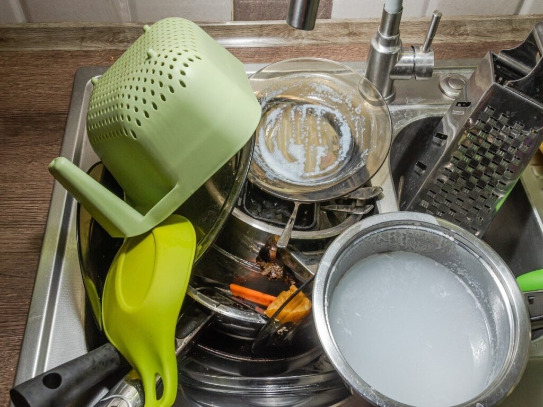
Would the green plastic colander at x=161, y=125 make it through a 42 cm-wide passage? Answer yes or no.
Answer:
Yes.
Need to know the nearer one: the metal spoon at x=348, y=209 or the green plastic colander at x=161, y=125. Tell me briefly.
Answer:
The green plastic colander is closer.
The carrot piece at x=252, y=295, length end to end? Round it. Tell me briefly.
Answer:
6 cm.
